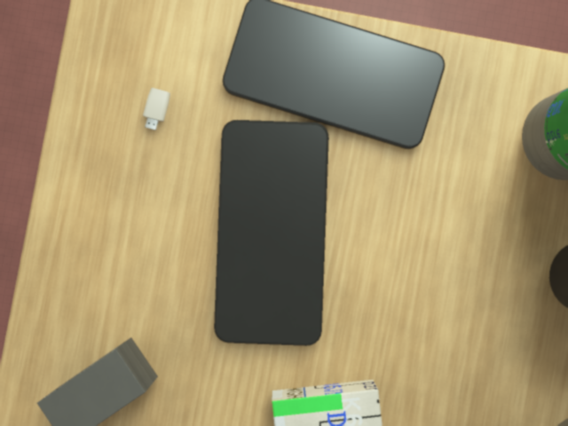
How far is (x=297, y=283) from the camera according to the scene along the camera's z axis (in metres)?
0.451

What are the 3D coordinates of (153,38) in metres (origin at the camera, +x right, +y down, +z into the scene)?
(-0.090, -0.120, 0.462)

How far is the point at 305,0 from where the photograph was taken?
1.327 meters

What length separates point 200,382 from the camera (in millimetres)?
459

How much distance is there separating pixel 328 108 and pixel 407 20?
952mm

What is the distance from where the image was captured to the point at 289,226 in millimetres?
452

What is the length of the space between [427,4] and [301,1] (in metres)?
0.250

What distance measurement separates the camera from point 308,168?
17.80 inches

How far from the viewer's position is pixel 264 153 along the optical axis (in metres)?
0.452

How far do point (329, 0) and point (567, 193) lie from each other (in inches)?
37.95

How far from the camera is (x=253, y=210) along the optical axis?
0.452 meters

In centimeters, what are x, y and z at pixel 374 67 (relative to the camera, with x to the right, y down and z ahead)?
(6.1, -9.9, 45.3)

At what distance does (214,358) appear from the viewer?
459 mm

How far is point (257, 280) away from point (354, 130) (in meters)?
0.120
